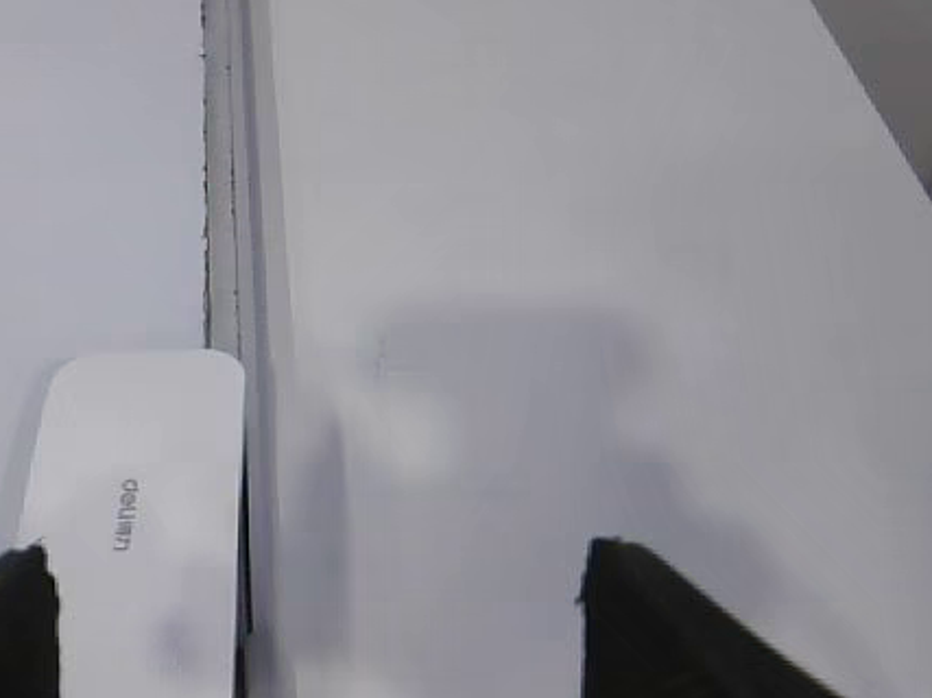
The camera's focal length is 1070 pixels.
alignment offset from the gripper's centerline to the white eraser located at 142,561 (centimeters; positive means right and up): (-4.4, -8.7)
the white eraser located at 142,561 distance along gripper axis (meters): 0.142
